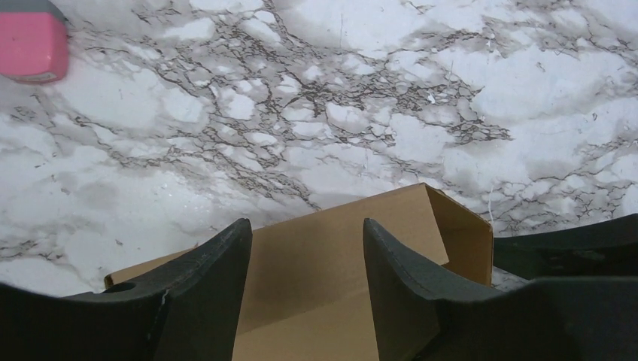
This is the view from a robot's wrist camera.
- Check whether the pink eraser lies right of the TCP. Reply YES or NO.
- NO.
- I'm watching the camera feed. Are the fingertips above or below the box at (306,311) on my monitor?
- Above.
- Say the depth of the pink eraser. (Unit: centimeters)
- 22.2 cm.
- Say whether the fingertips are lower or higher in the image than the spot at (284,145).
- Lower.
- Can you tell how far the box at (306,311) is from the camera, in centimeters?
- 16.2 cm.
